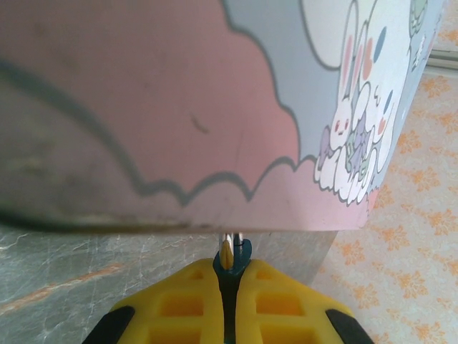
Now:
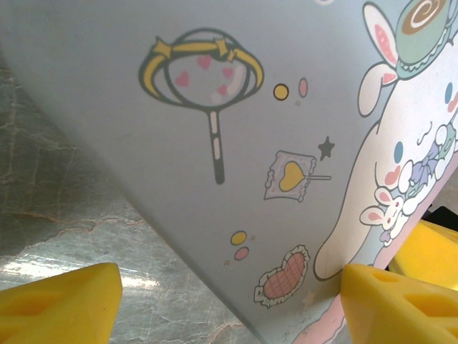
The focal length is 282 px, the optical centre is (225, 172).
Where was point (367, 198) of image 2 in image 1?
moved
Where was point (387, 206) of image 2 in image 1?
moved
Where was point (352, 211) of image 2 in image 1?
moved
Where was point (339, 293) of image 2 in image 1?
moved
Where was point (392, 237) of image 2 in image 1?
moved
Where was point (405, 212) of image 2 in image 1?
moved
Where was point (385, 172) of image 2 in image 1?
moved
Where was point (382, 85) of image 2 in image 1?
moved
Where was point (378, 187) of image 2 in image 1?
moved
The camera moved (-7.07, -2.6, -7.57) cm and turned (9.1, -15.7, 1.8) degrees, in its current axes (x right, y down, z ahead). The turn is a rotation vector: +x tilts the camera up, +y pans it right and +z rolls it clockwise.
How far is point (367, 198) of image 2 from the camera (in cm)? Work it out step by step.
Same point in image 1: it moved, so can't triangulate
Depth ≈ 8.4 cm
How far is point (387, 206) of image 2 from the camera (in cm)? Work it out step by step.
Same point in image 1: it moved, so can't triangulate
Depth ≈ 9.2 cm
